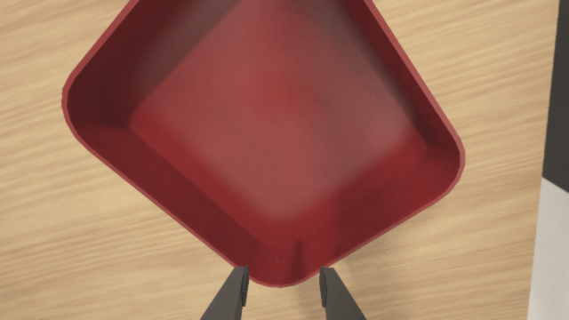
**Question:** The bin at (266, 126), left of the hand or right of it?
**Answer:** Easy: left.

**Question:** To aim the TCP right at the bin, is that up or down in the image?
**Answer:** The gripper should go up.

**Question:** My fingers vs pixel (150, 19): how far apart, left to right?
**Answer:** 98 millimetres to the left.

